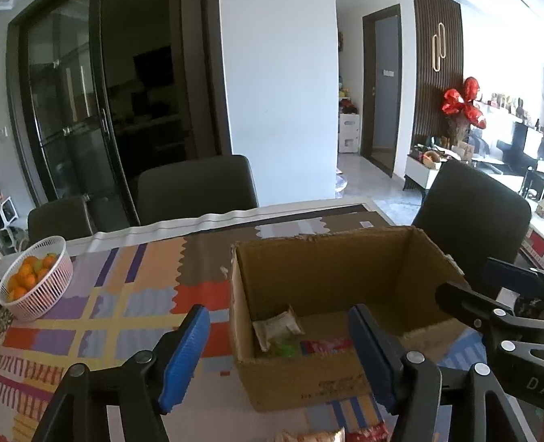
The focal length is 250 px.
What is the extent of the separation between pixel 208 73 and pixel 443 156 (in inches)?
81.94

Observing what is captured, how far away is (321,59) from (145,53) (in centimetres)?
200.0

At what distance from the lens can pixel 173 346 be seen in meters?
0.08

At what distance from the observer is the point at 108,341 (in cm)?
31.7

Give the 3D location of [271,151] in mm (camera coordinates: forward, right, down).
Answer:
(1350, -2, -387)

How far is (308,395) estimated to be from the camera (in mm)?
202

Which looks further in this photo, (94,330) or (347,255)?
(94,330)

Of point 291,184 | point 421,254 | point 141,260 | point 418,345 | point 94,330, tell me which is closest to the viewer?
point 418,345

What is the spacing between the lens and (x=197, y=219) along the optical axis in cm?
63.4

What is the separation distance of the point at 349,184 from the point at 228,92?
1.78 meters

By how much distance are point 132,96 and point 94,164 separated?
4.531ft

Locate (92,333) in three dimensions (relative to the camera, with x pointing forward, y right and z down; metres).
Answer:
(0.328, -0.329, 0.192)

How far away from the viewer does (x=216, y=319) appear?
363mm

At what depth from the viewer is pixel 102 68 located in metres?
1.01

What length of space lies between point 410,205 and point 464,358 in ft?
7.17

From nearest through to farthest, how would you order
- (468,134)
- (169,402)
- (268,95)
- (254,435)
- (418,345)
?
1. (169,402)
2. (418,345)
3. (254,435)
4. (268,95)
5. (468,134)

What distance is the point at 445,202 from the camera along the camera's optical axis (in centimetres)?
66.4

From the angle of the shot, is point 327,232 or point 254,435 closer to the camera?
point 254,435

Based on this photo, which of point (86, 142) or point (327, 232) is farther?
point (86, 142)

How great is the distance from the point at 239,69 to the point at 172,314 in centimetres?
117.1

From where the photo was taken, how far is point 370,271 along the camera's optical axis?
0.31m

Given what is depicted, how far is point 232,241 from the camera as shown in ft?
1.77

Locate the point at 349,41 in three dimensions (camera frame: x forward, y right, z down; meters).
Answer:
(2.911, 1.131, -2.749)
